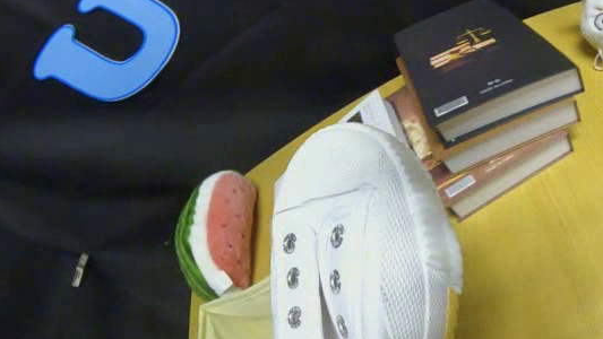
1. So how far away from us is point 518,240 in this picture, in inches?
About 13.4 inches
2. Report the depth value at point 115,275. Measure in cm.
About 108.6 centimetres
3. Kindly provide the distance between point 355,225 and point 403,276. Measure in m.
About 0.031 metres
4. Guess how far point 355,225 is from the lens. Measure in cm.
About 14.0 centimetres
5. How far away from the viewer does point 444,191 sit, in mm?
About 399 millimetres
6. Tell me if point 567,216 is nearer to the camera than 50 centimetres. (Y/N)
Y
